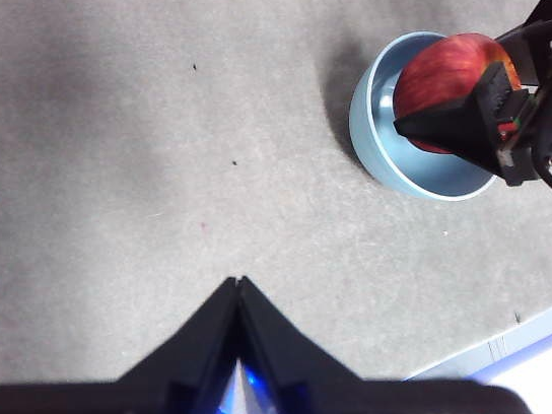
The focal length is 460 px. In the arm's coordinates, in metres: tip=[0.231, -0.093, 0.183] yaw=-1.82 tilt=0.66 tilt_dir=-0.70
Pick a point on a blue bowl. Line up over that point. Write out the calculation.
Blue bowl: pixel (444, 175)
Where the gripper would land: (149, 307)
Gap right in the image: about 0.209 m
Gap up in the image: about 0.095 m
Image right, in the arm's axes = (cos(yaw), sin(yaw)) = (cos(-1.82), sin(-1.82)) = (-0.247, -0.969)
Image up, in the arm's axes = (-sin(yaw), cos(yaw)) = (0.969, -0.247)
Move = gap right * image right + gap up * image up = 0.209 * (-0.247, -0.969) + 0.095 * (0.969, -0.247) = (0.040, -0.226) m
Goal = tip + move = (0.231, -0.093) + (0.040, -0.226) = (0.271, -0.319) m
Length of the move = sqrt(0.040^2 + (-0.226)^2) = 0.230 m
Lined up already (within 0.02 m)? 0.230 >= 0.02, so no
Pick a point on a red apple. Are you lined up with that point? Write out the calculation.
Red apple: pixel (444, 71)
Where the gripper would land: (149, 307)
Gap right in the image: about 0.160 m
Gap up in the image: about 0.140 m
Image right, in the arm's axes = (cos(yaw), sin(yaw)) = (cos(-1.82), sin(-1.82)) = (-0.247, -0.969)
Image up, in the arm's axes = (-sin(yaw), cos(yaw)) = (0.969, -0.247)
Move = gap right * image right + gap up * image up = 0.160 * (-0.247, -0.969) + 0.140 * (0.969, -0.247) = (0.096, -0.190) m
Goal = tip + move = (0.231, -0.093) + (0.096, -0.190) = (0.327, -0.283) m
Length of the move = sqrt(0.096^2 + (-0.190)^2) = 0.213 m
Lined up (within 0.02 m)? 0.213 >= 0.02, so no
